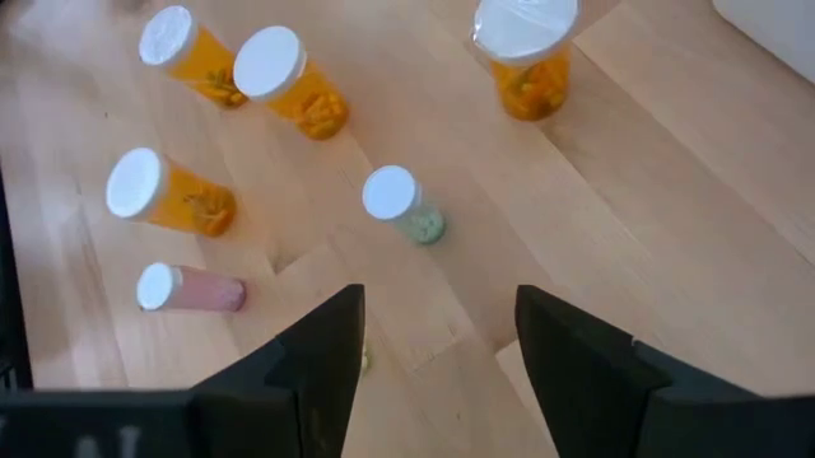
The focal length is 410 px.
If this photo were rotated 90 degrees counterclockwise, would the white cap at (270,61) be above or below the pale greenish bottle at (395,202)?

Below.

Turning the picture a quarter turn clockwise, is the white cap at (270,61) then above or below the pale greenish bottle at (395,202)?

Above.

